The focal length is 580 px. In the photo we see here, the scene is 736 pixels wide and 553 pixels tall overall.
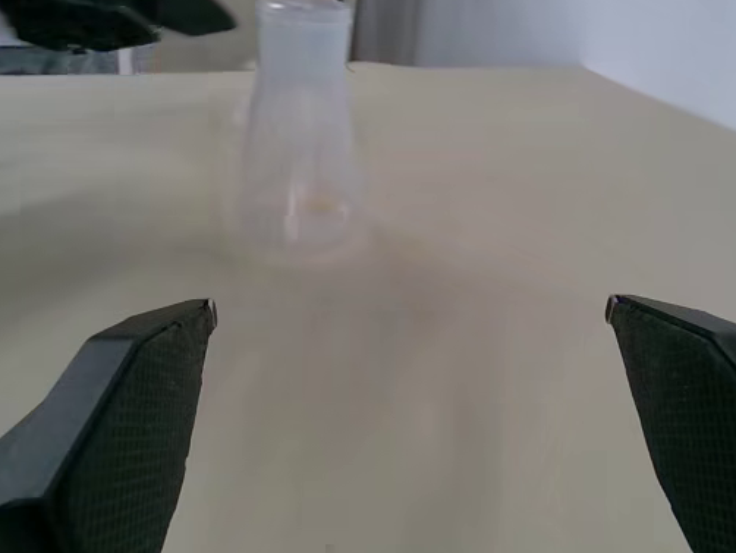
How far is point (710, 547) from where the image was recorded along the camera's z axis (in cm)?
7.0

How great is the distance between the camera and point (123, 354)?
7.1 cm

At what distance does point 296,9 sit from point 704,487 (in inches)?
10.68

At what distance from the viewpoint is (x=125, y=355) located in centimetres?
7.1

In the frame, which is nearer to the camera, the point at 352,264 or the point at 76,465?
the point at 76,465

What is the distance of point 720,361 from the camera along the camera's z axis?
6.9 centimetres

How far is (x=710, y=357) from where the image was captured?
7.1 cm

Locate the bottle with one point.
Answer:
(301, 154)

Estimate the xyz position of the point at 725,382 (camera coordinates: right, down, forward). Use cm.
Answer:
(4.3, 1.3, 6.8)

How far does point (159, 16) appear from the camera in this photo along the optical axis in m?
0.32

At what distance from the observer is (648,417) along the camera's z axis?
8.7cm

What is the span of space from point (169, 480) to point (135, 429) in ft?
0.05

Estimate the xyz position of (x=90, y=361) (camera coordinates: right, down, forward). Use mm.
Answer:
(-33, 10, 70)

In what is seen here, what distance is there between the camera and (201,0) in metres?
0.32

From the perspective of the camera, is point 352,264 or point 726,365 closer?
point 726,365
